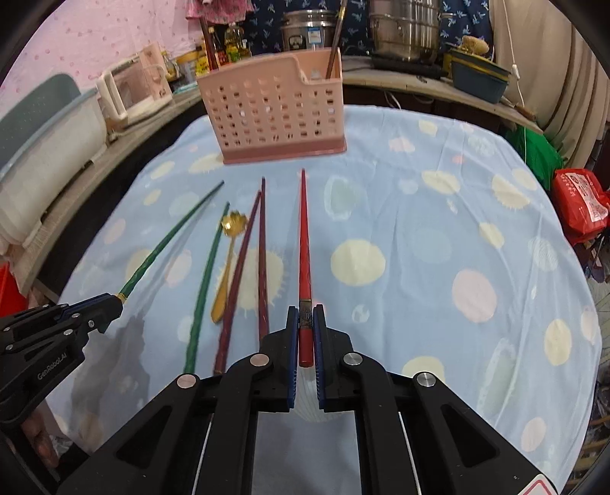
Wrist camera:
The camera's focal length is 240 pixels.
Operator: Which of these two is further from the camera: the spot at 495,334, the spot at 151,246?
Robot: the spot at 151,246
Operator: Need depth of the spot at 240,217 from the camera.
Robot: ~23.4 centimeters
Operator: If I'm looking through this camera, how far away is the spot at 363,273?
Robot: ~18.8 centimeters
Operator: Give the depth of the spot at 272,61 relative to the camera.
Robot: ~19.9 centimeters
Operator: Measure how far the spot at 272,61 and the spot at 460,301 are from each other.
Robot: ~30.8 centimeters
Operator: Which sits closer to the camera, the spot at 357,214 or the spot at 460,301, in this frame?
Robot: the spot at 460,301
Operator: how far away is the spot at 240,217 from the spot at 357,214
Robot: ~11.8 centimeters
